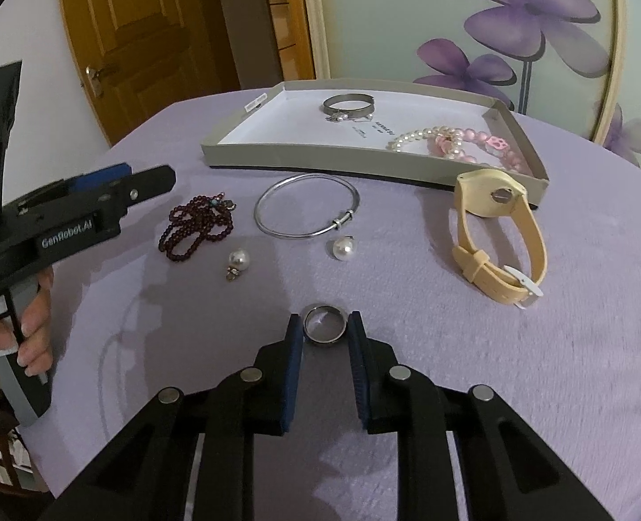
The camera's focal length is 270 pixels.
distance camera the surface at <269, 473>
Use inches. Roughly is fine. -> about 4 inches
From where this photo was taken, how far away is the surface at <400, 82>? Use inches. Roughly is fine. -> about 11 inches
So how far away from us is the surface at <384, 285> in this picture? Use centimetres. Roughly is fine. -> about 14 centimetres
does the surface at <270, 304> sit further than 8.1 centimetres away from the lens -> yep
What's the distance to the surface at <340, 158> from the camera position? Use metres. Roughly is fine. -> about 0.19 metres
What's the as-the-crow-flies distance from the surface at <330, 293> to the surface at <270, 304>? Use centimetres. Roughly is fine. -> about 3 centimetres
